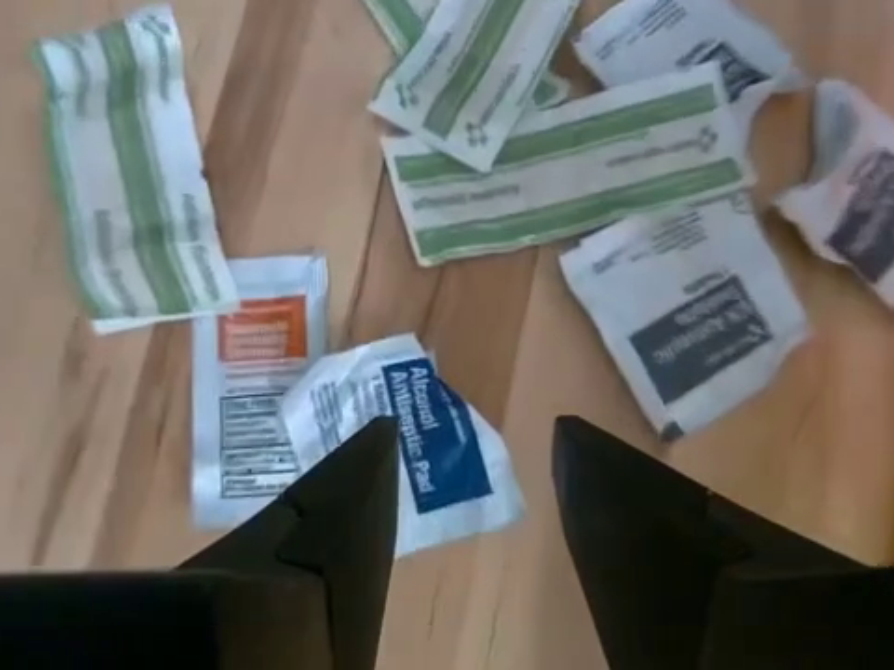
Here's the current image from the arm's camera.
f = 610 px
Query: Counting objects from the left edge of the photo, would the green-striped packet at (611, 157) be counted before the pale green-striped sachet at (455, 92)?
Result: no
Query: If each object's y is its pixel distance from the top edge of the image, which is farther from zero, the green-striped packet at (611, 157) or the blue-printed packet at (371, 382)?
Result: the blue-printed packet
Query: To swap the green-striped packet at (611, 157) and the blue-printed packet at (371, 382), which way should someone at the camera slide the green-striped packet at (611, 157), left or right?
Result: left
